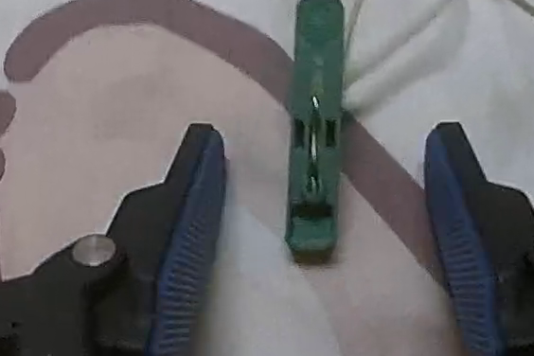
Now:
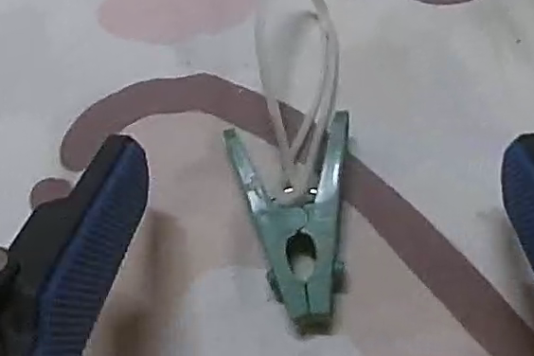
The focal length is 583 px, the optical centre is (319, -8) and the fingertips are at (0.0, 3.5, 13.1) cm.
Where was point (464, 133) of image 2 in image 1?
[420, 56]
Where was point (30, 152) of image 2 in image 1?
out of view
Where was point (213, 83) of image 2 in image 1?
out of view
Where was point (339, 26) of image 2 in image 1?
out of view
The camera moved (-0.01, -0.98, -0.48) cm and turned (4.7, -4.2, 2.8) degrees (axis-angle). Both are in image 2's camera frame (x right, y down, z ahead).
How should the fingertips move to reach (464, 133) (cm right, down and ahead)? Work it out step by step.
Match in image 1: (420, 56)
Lens distortion: too large to triangulate
Estimated depth ≈ 14.6 cm
Right of the camera ≈ 3.8 cm
Down from the camera ≈ 3.7 cm
Offset = (right, down, depth) - fingertips = (3.8, 3.7, 14.6) - (0.0, 3.5, 13.1) = (3.8, 0.2, 1.5) cm
Between the fingers? maybe
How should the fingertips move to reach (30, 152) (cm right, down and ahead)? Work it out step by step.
Match in image 1: out of view, so can't triangulate
Estimated depth ≈ 13.9 cm
Right of the camera ≈ -7.8 cm
Down from the camera ≈ 4.3 cm
Offset = (right, down, depth) - fingertips = (-7.8, 4.3, 13.9) - (0.0, 3.5, 13.1) = (-7.8, 0.8, 0.8) cm
Between the fingers? no
